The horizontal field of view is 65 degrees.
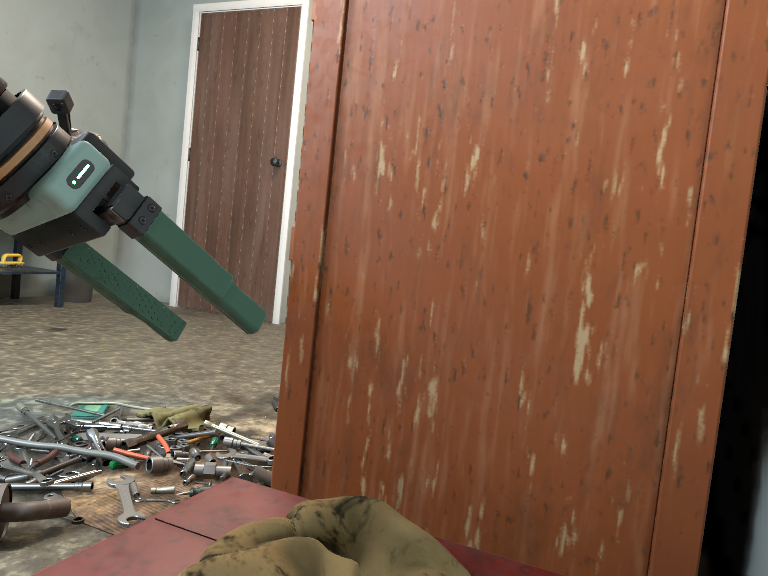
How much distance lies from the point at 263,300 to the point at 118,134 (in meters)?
1.75

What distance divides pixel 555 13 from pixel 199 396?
1694mm

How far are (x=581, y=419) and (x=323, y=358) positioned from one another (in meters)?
0.33

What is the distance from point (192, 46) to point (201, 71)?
7.17 inches

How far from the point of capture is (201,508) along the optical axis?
562 millimetres

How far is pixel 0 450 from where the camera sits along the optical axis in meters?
1.37

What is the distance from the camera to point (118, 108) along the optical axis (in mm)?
4391

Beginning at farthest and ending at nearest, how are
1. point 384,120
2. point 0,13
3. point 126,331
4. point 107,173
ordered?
point 0,13 > point 126,331 > point 384,120 > point 107,173

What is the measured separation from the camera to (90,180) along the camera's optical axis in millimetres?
326

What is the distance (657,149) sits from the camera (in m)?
0.63

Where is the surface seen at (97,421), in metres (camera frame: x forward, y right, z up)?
(1.601, -0.761, -0.354)

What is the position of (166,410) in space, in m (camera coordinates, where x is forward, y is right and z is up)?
(1.757, -0.634, -0.357)

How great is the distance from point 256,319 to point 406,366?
0.38 metres

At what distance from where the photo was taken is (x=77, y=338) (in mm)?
2743

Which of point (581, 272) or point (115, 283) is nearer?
point (115, 283)

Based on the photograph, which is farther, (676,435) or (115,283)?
(676,435)

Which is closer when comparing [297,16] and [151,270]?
[297,16]

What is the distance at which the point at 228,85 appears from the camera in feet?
13.06

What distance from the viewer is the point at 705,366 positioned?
0.61 meters

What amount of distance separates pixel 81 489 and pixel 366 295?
0.83 meters

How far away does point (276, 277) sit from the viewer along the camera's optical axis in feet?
12.69

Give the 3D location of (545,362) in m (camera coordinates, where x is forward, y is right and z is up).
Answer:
(0.675, 0.181, -0.083)

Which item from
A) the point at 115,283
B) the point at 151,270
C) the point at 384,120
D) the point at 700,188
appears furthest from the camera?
the point at 151,270
